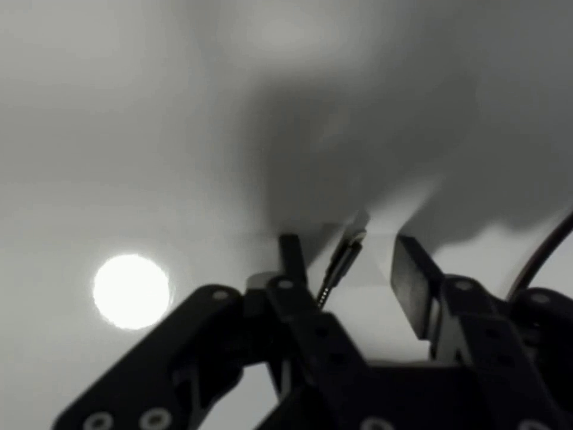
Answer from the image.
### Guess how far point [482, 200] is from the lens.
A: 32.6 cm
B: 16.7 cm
B

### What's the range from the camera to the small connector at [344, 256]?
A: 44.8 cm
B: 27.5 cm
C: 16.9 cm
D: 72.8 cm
C

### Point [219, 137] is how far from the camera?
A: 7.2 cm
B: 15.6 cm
B

